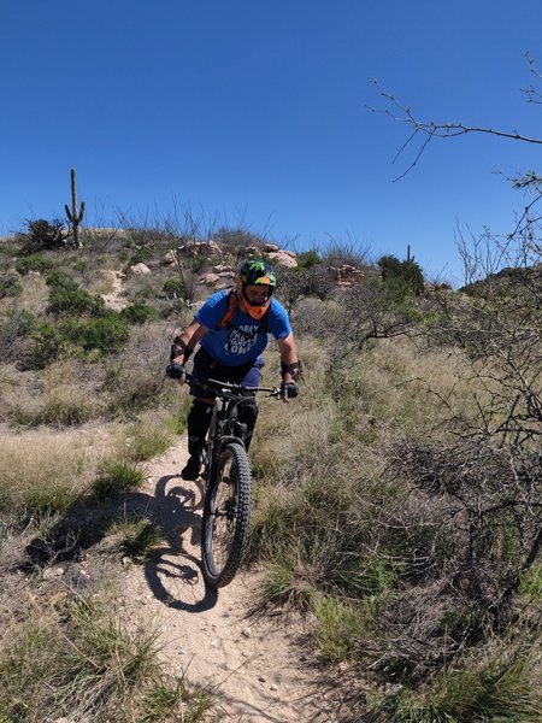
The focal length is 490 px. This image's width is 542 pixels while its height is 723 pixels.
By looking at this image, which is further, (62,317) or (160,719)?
(62,317)

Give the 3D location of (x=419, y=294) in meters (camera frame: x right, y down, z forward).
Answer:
(4.56, -2.05, 14.97)

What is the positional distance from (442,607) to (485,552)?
58 centimetres

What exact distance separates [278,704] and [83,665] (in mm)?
976

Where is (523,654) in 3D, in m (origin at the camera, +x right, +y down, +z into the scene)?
(1.16, 1.34, 2.24)

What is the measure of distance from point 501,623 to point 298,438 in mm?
2527

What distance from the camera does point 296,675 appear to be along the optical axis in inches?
103

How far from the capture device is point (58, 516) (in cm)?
370

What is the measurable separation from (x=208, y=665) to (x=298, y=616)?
62 centimetres

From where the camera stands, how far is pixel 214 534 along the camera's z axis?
379 cm

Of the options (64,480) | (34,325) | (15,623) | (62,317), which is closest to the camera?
(15,623)

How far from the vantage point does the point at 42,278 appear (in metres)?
15.7

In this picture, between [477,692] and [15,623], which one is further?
[15,623]

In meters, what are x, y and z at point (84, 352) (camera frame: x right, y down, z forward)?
(-2.93, -0.14, 7.68)

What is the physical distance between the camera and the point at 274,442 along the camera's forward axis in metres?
4.91

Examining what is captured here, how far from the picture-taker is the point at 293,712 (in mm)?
2396

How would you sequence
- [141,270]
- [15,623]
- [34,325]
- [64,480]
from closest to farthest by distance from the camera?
1. [15,623]
2. [64,480]
3. [34,325]
4. [141,270]

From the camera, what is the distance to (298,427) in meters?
5.14

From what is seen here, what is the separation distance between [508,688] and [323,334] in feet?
26.1

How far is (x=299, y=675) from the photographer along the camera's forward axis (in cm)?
261

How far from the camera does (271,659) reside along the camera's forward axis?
2742 millimetres

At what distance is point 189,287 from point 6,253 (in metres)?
13.9

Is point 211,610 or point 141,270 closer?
point 211,610
